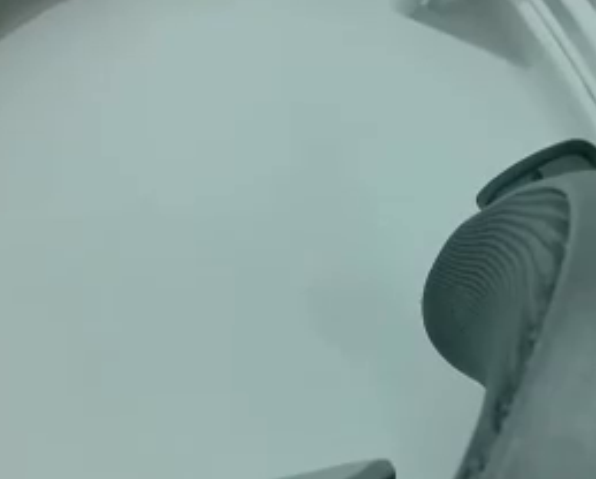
Compute the depth of the spot at pixel <265, 365> in camera coordinates.
101.3 cm
The spot at pixel <392, 335> and the spot at pixel <339, 224>: distance?
39.5 cm
camera to the spot at pixel <143, 125> longer than camera to the spot at pixel <316, 452>? Answer yes or no.
yes
Camera-to-spot at pixel <390, 344> range?
104.6 cm
Compared with the spot at pixel <392, 335>, is the spot at pixel <452, 111> closer to the camera? Answer yes or no.
no
How far does the camera sit from the spot at pixel <339, 224>?
113.4 cm
